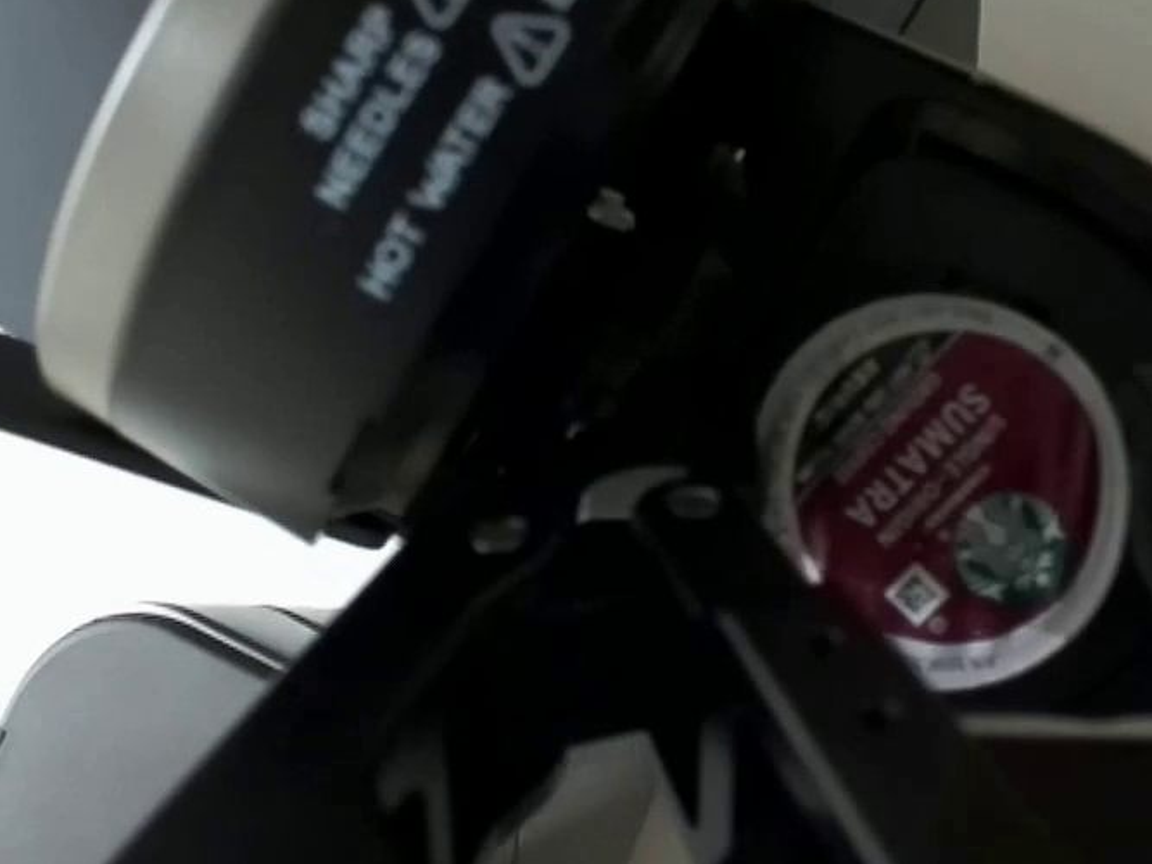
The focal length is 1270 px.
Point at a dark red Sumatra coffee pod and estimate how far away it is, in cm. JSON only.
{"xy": [940, 425], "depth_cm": 15.4}
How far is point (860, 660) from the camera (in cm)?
9.5
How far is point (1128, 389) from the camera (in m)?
0.160
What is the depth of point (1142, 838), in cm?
8.6
